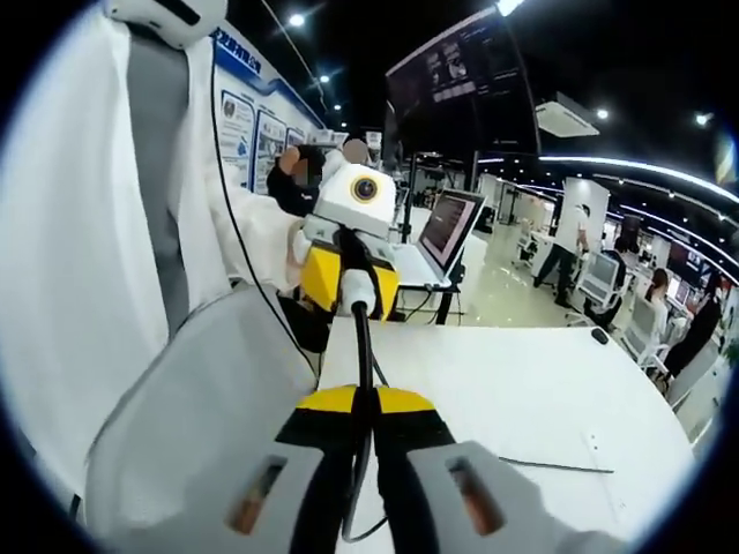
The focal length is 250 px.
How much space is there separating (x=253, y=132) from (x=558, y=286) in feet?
14.310

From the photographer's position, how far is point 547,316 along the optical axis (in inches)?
92.50

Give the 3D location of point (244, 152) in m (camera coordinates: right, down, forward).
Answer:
(-1.216, -1.213, 1.911)

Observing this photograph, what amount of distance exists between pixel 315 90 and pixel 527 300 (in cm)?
445.4

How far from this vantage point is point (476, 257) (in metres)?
1.948

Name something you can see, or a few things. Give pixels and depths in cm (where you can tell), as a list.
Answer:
- cable (364, 347)
- gland (356, 302): 12.6 cm

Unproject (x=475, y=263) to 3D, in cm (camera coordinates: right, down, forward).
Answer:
(91.8, -12.2, 197.5)

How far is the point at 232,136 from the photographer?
5.399 feet

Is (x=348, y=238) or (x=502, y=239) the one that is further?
(x=502, y=239)

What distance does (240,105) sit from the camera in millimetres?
1595

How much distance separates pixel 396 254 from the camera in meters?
0.792

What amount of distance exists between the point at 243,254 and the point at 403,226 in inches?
49.49

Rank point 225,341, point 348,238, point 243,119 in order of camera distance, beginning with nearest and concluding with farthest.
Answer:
point 348,238 → point 225,341 → point 243,119

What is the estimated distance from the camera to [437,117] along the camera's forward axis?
22.51 inches

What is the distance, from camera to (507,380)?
0.478 m

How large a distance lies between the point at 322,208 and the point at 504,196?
5872 millimetres

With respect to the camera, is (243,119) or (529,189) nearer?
(243,119)

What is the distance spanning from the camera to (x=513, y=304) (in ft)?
8.496
